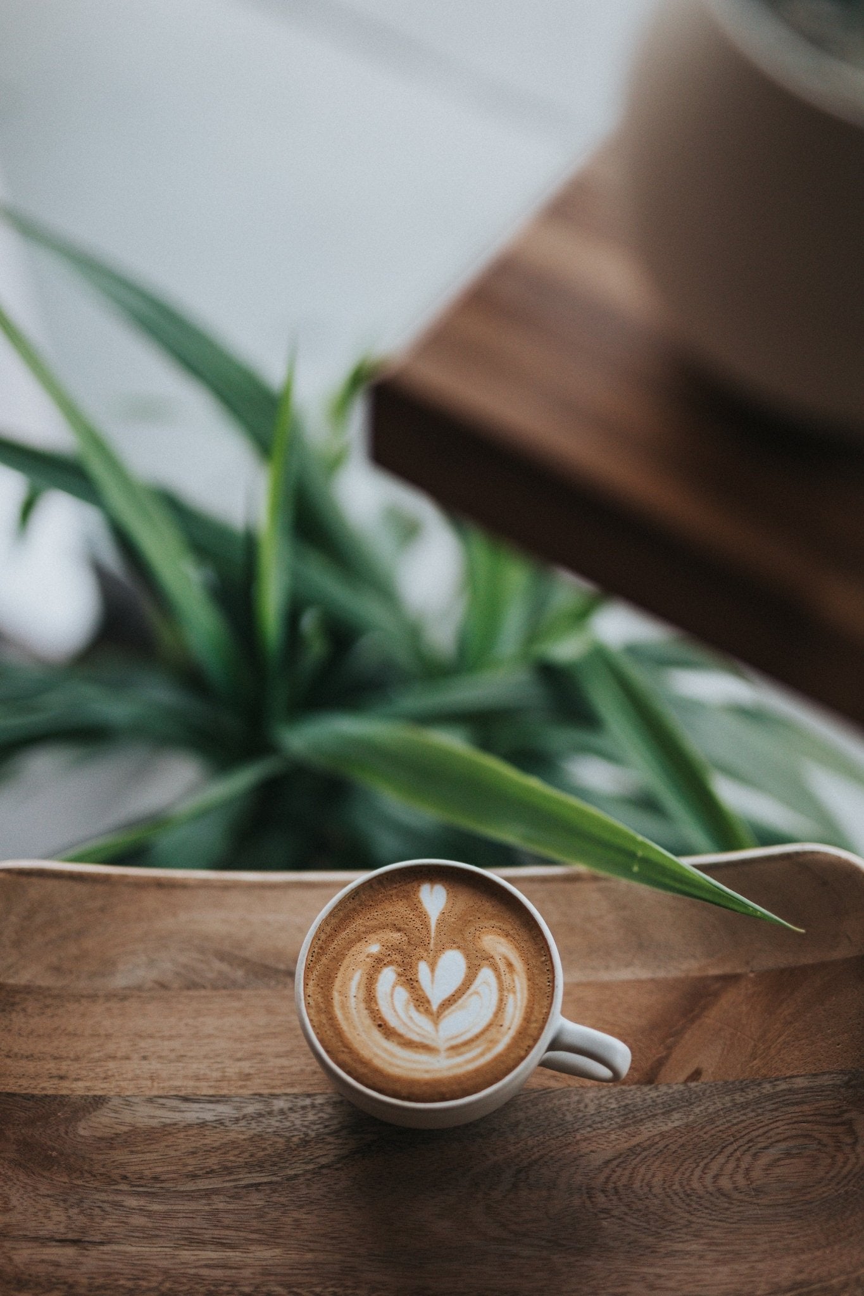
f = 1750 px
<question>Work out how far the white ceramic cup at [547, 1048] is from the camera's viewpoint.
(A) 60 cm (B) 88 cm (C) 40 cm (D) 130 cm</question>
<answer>A</answer>
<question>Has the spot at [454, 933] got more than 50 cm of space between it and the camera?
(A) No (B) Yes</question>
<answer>B</answer>
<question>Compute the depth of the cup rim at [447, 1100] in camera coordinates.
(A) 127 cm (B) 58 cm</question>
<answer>B</answer>
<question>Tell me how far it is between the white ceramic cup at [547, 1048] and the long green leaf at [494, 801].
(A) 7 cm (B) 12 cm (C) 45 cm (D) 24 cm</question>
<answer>B</answer>
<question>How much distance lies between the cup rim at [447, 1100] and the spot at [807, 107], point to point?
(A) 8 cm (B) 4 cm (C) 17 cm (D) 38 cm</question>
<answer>D</answer>
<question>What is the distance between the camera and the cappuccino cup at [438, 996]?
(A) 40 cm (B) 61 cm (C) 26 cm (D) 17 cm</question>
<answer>B</answer>
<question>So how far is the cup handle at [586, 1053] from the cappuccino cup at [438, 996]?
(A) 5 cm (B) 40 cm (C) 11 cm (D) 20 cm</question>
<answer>A</answer>
